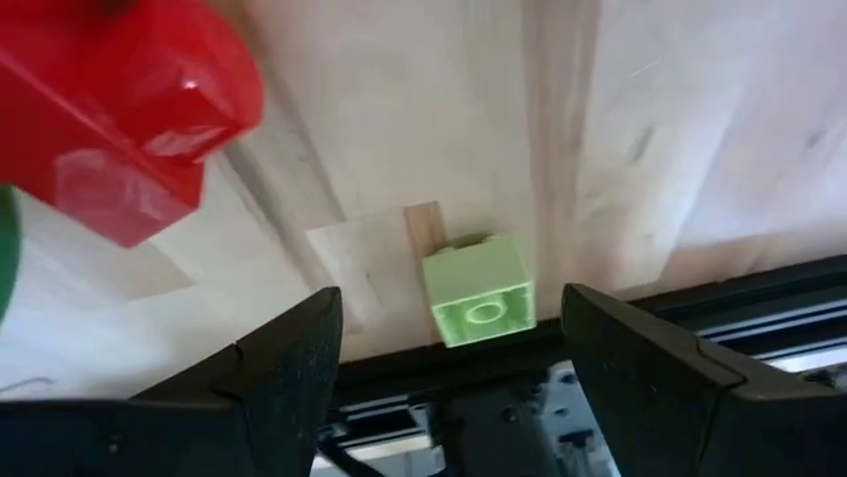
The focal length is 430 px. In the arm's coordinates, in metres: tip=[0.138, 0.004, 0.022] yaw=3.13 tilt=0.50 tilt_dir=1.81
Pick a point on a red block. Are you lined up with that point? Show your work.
Red block: pixel (126, 98)
Spot straight below the gripper: (438, 205)
Error right in the image ~ -0.056 m
Error up in the image ~ 0.058 m
Image right, in the arm's axes = (cos(yaw), sin(yaw)) = (cos(3.13), sin(3.13)) = (-1.000, 0.012)
Image up, in the arm's axes = (-sin(yaw), cos(yaw)) = (-0.012, -1.000)
Move = error right * image right + error up * image up = -0.056 * (-1.000, 0.012) + 0.058 * (-0.012, -1.000) = (0.055, -0.059) m
Goal = tip + move = (0.138, 0.004) + (0.055, -0.059) = (0.193, -0.055) m
Length of the move = sqrt(0.055**2 + (-0.059)**2) = 0.081 m
Lined up (within 0.02 m)? 0.081 >= 0.02, so no
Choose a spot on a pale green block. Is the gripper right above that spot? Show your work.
Pale green block: pixel (479, 292)
Spot straight below the gripper: (438, 205)
Error right in the image ~ 0.010 m
Error up in the image ~ -0.017 m
Image right, in the arm's axes = (cos(yaw), sin(yaw)) = (cos(3.13), sin(3.13)) = (-1.000, 0.012)
Image up, in the arm's axes = (-sin(yaw), cos(yaw)) = (-0.012, -1.000)
Move = error right * image right + error up * image up = 0.010 * (-1.000, 0.012) + (-0.017) * (-0.012, -1.000) = (-0.010, 0.017) m
Goal = tip + move = (0.138, 0.004) + (-0.010, 0.017) = (0.128, 0.021) m
Length of the move = sqrt((-0.010)**2 + 0.017**2) = 0.01972 m
Lined up (within 0.02 m)? 0.01972 < 0.02, so yes
